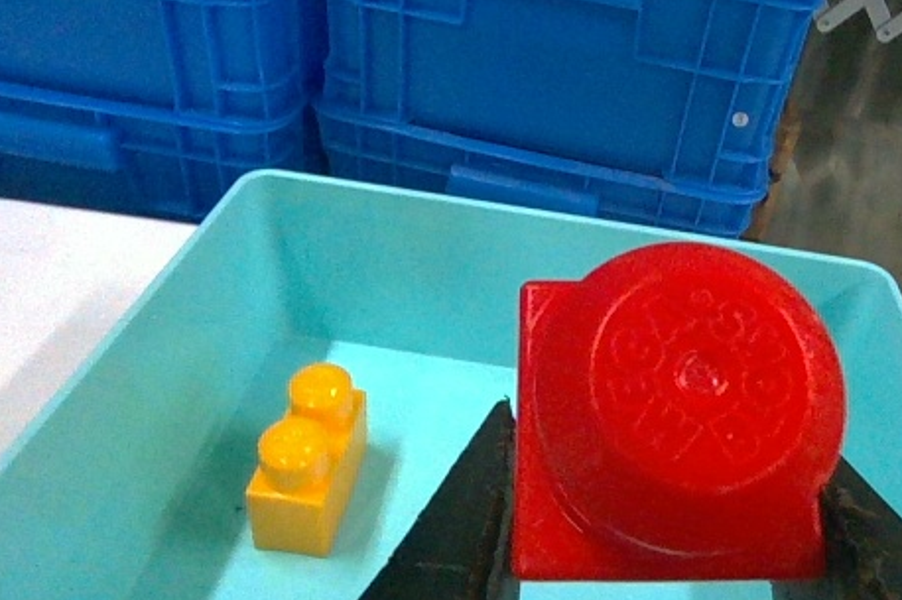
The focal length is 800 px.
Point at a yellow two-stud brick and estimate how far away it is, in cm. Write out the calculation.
Pixel: (312, 449)
Endpoints: (280, 550), (336, 367)
Span in pixels = sqrt((336 - 280)^2 + (550 - 367)^2) = 191 px
Physical span: about 7.5 cm
Distance = focal length * physical span / span in pixels = 800 * 7.5 / 191 = 31.4 cm
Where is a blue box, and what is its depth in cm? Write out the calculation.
Pixel: (619, 44)
Endpoints: (329, 14), (807, 23)
Span in pixels = sqrt((807 - 329)^2 + (23 - 14)^2) = 478 px
Physical span: about 29.3 cm
Distance = focal length * physical span / span in pixels = 800 * 29.3 / 478 = 49.0 cm
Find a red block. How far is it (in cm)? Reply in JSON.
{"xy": [684, 380], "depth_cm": 7.1}
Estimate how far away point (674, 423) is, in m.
0.069
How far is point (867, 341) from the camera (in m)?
0.375
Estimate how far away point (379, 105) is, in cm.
52.9
